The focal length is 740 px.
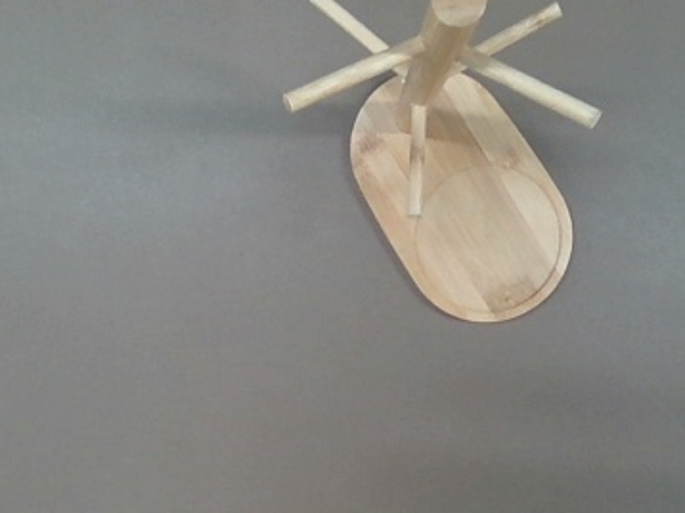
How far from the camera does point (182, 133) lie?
0.626 meters

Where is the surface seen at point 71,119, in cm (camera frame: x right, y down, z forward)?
(-22.6, -11.3, 62.6)

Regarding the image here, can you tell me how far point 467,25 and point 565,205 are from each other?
0.311m

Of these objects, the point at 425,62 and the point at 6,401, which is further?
the point at 6,401

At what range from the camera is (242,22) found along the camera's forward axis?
0.627m

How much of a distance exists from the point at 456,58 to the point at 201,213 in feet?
0.979

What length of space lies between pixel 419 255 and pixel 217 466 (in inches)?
9.81

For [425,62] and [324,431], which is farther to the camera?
[324,431]

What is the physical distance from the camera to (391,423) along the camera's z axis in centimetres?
62.4

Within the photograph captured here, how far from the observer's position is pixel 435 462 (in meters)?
0.623

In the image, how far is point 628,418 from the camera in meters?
0.623

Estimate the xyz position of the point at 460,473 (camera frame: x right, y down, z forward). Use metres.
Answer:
(0.101, 0.187, 0.623)

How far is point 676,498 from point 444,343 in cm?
24.2

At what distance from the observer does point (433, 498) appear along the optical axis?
2.044 ft

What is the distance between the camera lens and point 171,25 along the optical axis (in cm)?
62.7

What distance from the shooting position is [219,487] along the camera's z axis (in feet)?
2.044

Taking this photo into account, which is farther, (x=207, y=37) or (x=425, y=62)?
(x=207, y=37)
